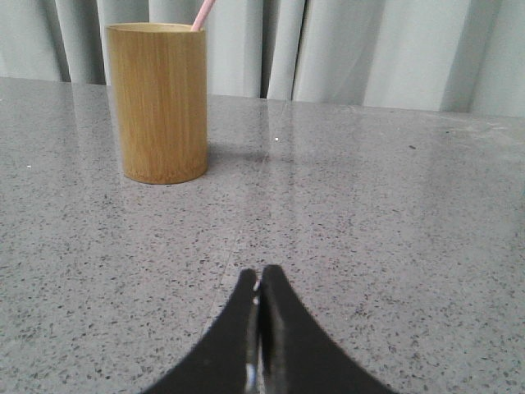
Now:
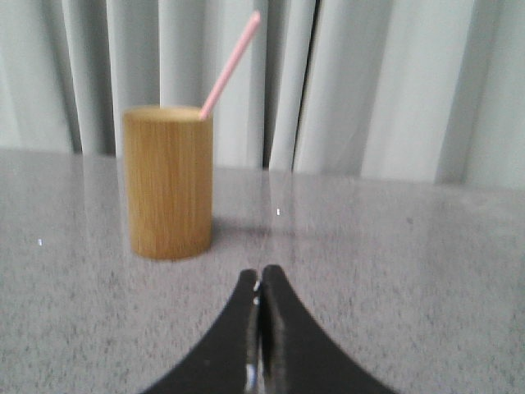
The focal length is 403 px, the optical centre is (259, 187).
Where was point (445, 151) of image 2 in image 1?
[452, 77]
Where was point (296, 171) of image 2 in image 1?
[296, 100]
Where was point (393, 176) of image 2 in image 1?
[396, 104]
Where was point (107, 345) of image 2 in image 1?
[102, 261]
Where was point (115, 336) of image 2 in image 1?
[110, 253]
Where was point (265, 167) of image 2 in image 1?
[263, 98]
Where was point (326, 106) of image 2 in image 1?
[329, 27]
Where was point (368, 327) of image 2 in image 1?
[367, 244]
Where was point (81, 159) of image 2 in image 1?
[70, 86]
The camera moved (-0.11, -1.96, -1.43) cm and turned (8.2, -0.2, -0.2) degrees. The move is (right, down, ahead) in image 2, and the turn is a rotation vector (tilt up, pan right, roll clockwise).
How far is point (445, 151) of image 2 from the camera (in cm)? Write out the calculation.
In image 1: (452, 77)
Lens distortion: small
Without the rotation = (452, 77) rotated by (-8.2, 0.2, 0.2) degrees = (449, 138)
Parallax in y = 138 - 151 = -13 px
Pixels from centre = 138 - 187 = -49 px
Depth = (focal length * move down - pixels from centre * move ahead) / parallax = (403 * (-1.96) - (-49) * (-1.43)) / (-13) = (-789.88 - 70.07) / (-13) = -859.95 / (-13) = 66.2 cm
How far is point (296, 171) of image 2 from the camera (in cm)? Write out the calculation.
In image 1: (296, 100)
Lens distortion: small
Without the rotation = (296, 100) rotated by (-8.2, 0.2, 0.2) degrees = (297, 159)
Parallax in y = 159 - 171 = -12 px
Pixels from centre = 159 - 187 = -28 px
Depth = (focal length * move down - pixels from centre * move ahead) / parallax = (403 * (-1.96) - (-28) * (-1.43)) / (-12) = (-789.88 - 40.04) / (-12) = -829.92 / (-12) = 69.2 cm
